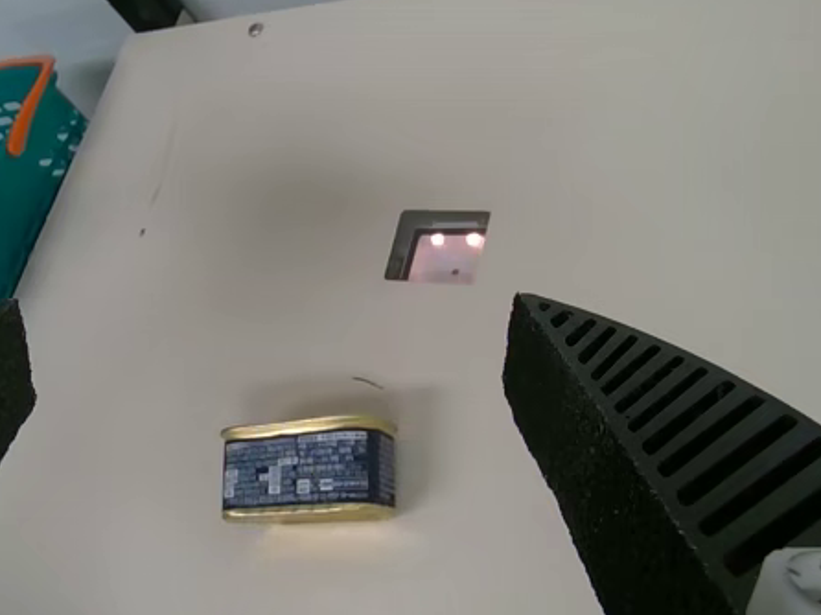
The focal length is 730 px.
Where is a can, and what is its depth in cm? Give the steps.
Pixel: (308, 472)
Edge pixels: (223, 468), (394, 468)
Span in pixels = 394 - 223 = 171 px
Actual span ≈ 9.7 cm
Distance = focal length * actual span / span in pixels = 730 * 9.7 / 171 = 41.4 cm
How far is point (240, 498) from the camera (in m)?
0.40
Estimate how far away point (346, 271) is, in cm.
49.1
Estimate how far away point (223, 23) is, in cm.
66.4
